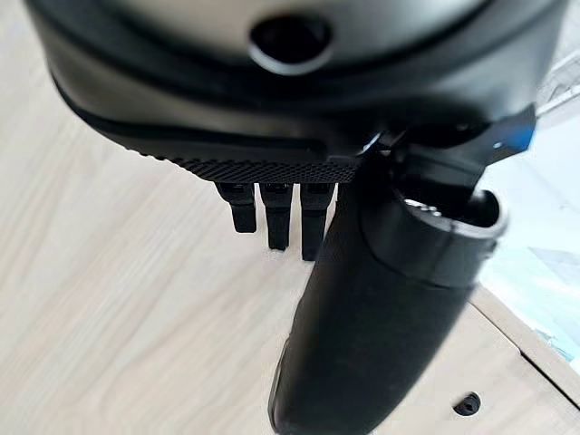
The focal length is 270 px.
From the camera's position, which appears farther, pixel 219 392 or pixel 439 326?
pixel 219 392

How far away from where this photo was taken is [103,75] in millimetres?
48

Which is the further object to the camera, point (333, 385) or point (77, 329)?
point (77, 329)

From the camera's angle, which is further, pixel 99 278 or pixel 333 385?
pixel 99 278

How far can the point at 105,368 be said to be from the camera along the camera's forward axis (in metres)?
0.257

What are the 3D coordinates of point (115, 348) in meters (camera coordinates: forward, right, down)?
(0.257, -0.174, 0.113)

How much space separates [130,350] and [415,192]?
0.296m

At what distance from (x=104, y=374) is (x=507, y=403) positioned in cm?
34.8

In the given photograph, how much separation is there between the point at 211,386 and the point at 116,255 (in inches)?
5.86

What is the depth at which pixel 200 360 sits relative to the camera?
0.838 ft

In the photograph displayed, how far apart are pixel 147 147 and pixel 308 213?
0.312 feet

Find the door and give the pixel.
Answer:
(119, 300)

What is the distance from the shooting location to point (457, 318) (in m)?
0.075

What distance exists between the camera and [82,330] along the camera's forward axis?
0.255m

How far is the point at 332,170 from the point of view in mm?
71

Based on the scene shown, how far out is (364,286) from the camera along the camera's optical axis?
0.067m

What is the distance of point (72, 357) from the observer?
0.256 metres

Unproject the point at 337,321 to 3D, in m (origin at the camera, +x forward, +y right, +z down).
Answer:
(0.073, 0.009, 0.025)
